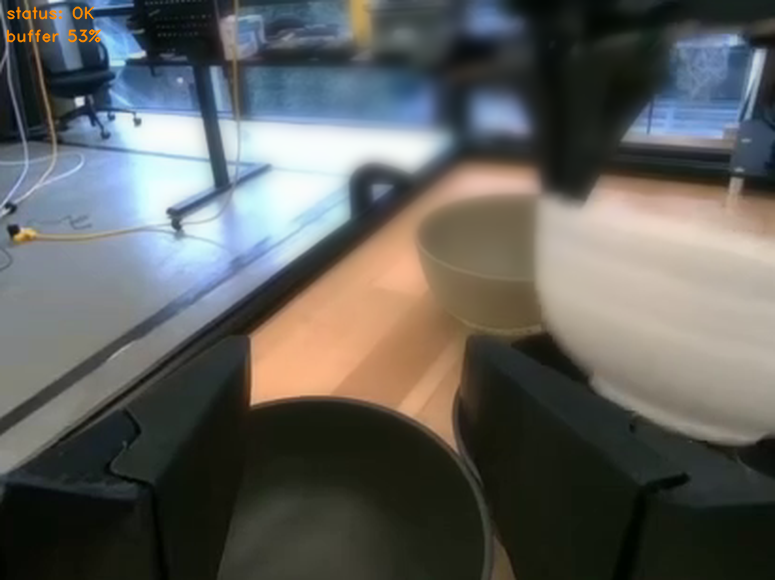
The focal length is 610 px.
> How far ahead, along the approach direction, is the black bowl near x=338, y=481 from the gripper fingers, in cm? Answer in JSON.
{"result_cm": 15.1}
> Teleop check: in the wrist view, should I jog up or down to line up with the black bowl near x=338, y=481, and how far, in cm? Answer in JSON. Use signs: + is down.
{"down_cm": 15.3}
